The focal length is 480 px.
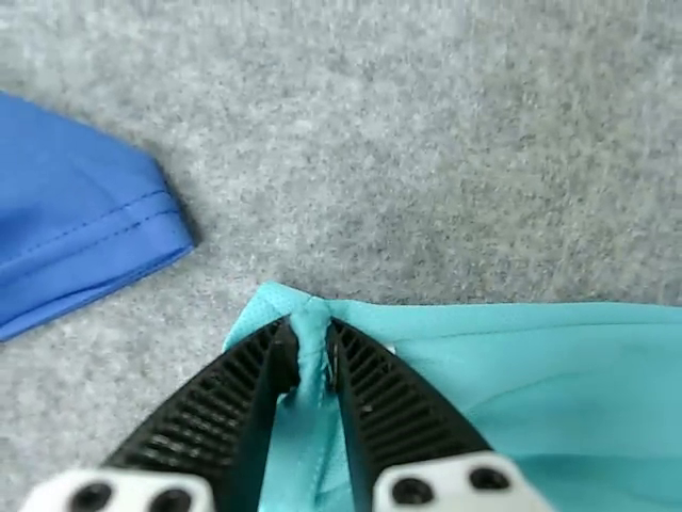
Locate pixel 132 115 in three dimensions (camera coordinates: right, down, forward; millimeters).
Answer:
(-54, -37, 135)

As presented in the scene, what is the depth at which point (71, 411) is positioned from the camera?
0.477 feet

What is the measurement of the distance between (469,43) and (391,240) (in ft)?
0.187

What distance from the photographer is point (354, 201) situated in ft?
0.447

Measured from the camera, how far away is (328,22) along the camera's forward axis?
131 millimetres

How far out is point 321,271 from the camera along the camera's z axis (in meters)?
0.139

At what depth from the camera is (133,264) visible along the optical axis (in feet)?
0.415

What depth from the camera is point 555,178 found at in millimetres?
134

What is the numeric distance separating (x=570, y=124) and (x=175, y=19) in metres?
0.111

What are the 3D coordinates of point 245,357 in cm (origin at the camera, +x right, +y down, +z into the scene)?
(-1.9, 2.4, 11.0)

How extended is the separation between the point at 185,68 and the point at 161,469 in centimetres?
10.2

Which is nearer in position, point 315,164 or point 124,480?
point 124,480

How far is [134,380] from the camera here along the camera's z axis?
14.3 centimetres

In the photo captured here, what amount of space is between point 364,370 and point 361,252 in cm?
4.1

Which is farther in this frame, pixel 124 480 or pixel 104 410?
pixel 104 410

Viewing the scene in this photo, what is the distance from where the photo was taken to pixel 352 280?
139 mm

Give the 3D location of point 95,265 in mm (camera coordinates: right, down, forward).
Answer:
(-61, 4, 127)

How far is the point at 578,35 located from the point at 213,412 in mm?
131

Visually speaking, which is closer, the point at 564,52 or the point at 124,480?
the point at 124,480

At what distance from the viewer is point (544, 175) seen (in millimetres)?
134

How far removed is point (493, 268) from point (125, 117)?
111mm
